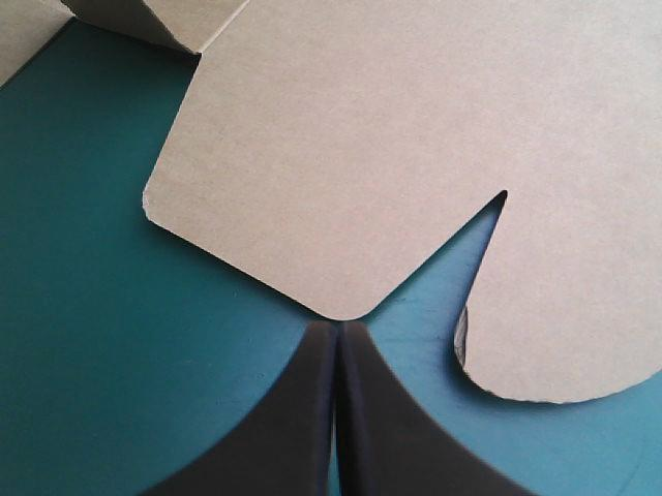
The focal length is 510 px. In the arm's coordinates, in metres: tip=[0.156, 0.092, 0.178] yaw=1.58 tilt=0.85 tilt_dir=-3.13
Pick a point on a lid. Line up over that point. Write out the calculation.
Lid: at (414, 135)
Where the gripper would land: (331, 414)
Offset right in the picture: about 0.041 m
Offset up in the picture: about 0.136 m
Picture right, in the arm's axes = (cos(yaw), sin(yaw)) = (cos(1.58), sin(1.58)) = (-0.009, 1.000)
Picture up, in the arm's axes = (-sin(yaw), cos(yaw)) = (-1.000, -0.009)
Move = offset right * picture right + offset up * picture up = 0.041 * (-0.009, 1.000) + 0.136 * (-1.000, -0.009) = (-0.136, 0.040) m
New position = tip + move = (0.156, 0.092) + (-0.136, 0.040) = (0.020, 0.132) m
Distance to move = sqrt((-0.136)^2 + 0.040^2) = 0.142 m
Lined up before the move (within 0.02 m)? 0.142 >= 0.02, so no
